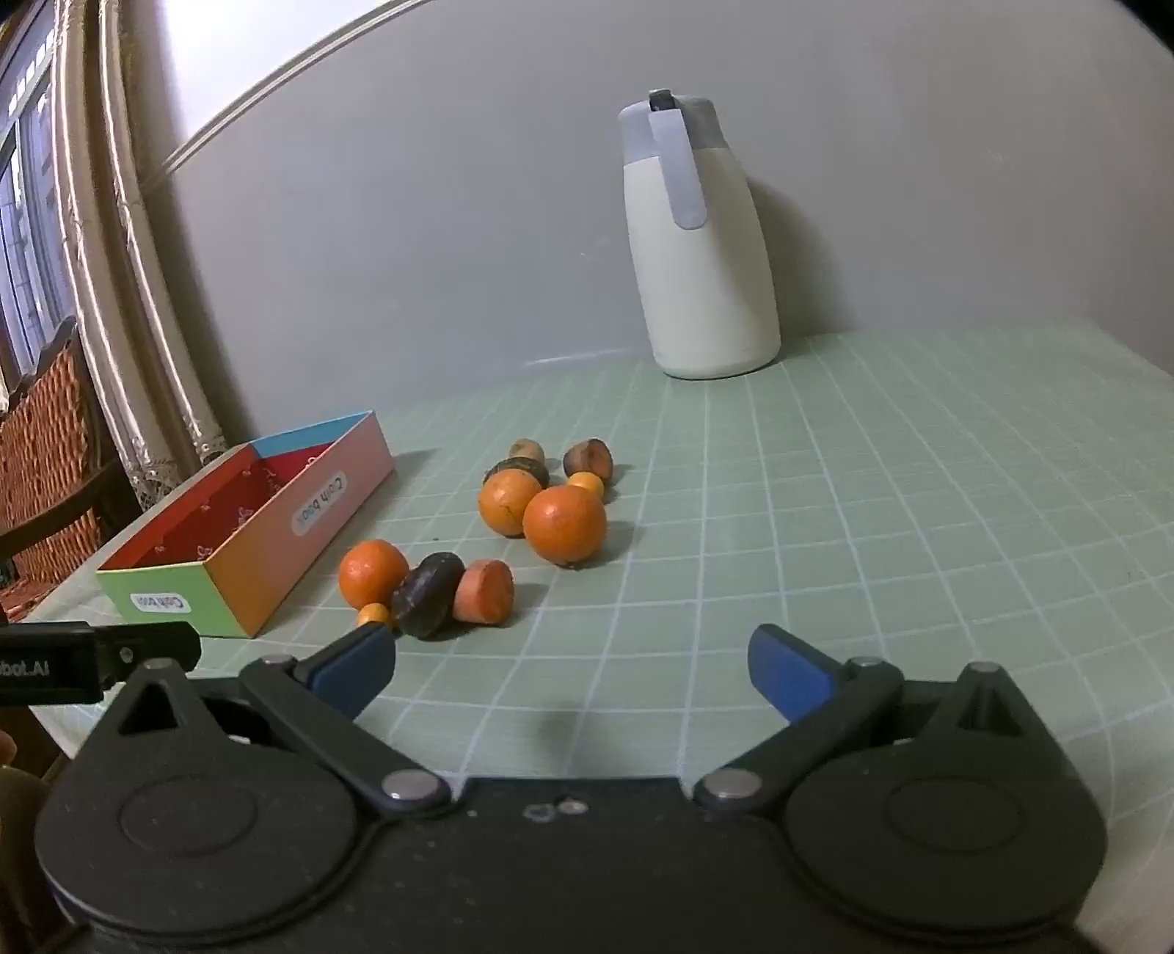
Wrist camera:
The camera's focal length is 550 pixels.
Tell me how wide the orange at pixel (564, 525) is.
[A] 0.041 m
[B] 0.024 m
A
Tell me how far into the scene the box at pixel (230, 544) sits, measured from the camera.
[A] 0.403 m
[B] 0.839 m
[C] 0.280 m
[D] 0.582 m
C
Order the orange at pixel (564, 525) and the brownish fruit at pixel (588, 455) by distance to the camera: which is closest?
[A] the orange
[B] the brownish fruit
A
